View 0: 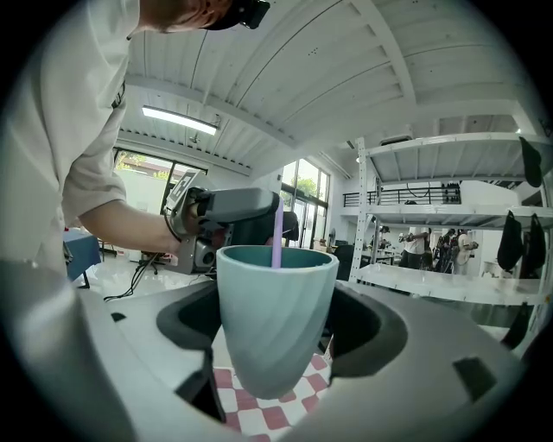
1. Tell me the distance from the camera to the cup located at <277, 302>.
In camera coordinates, the cup located at <277, 302> has a depth of 6 cm.
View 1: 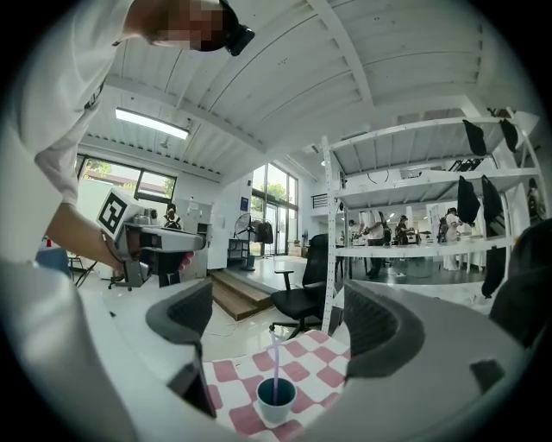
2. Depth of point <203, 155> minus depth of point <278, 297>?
The range offset of point <203, 155> beyond point <278, 297> is 135 cm.
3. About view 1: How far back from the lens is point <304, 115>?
Point <304, 115> has a depth from the camera of 160 cm.
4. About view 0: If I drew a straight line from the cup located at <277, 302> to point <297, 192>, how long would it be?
The segment joining the cup located at <277, 302> and point <297, 192> has a length of 507 cm.
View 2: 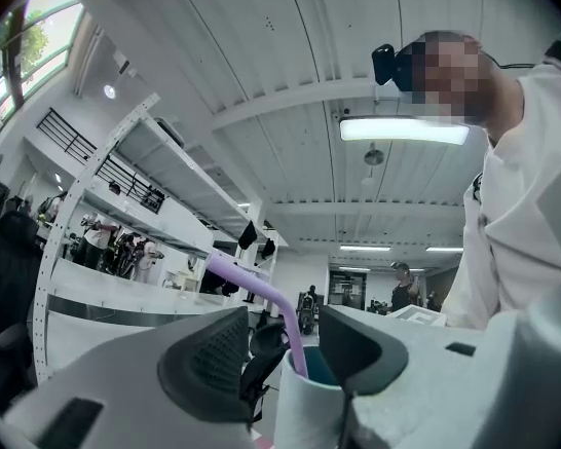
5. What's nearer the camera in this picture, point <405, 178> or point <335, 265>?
Point <405, 178> and point <335, 265> differ in depth, and the closer of them is point <405, 178>.
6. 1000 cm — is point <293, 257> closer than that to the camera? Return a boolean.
True
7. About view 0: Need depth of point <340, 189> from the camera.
Along the camera's viewing axis, point <340, 189> is 600 cm out.
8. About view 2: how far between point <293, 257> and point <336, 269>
In the real scene, point <293, 257> and point <336, 269> are separated by 161 cm, point to point.
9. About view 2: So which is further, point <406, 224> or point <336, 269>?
Seen from the camera, of point <406, 224> and point <336, 269> the further one is point <336, 269>.
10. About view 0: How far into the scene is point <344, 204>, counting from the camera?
The camera is separated from point <344, 204> by 628 cm.
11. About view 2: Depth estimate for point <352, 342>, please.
The picture puts point <352, 342> at a depth of 5 cm.
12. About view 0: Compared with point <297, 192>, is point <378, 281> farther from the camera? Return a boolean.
False
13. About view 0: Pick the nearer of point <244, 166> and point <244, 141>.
In the depth comparison of point <244, 166> and point <244, 141>, the closer one is point <244, 141>.
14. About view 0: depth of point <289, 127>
Looking through the camera, point <289, 127> is about 185 cm away.
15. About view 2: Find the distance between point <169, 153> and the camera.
Measured from the camera, point <169, 153> is 74 cm away.
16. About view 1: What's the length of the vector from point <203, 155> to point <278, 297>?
The straight-line distance between point <203, 155> and point <278, 297> is 312 cm.
